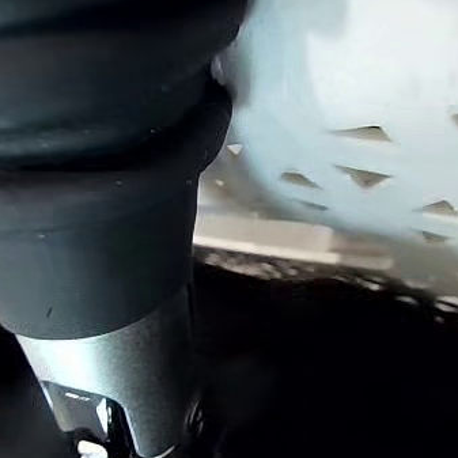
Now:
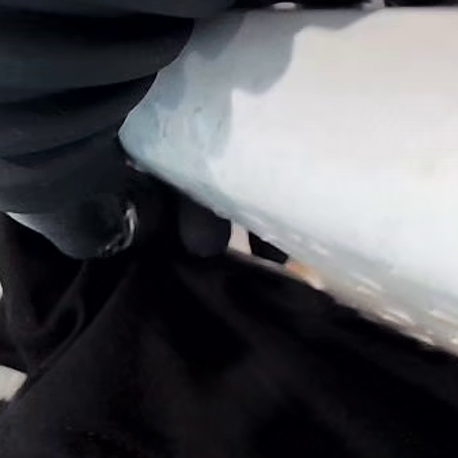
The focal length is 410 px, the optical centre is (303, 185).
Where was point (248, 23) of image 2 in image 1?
moved
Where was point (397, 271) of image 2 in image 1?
moved
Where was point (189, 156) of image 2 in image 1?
moved
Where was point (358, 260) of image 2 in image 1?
moved
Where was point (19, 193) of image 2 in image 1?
on the gripper
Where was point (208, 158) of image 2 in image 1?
moved
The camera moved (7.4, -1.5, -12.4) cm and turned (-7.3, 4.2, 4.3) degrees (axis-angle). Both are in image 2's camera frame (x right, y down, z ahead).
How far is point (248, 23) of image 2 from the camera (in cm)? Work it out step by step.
Same point in image 1: it moved, so can't triangulate
Depth by eye: about 5.6 cm
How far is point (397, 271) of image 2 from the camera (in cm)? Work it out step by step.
Same point in image 1: it moved, so can't triangulate
Depth by eye: about 6.0 cm
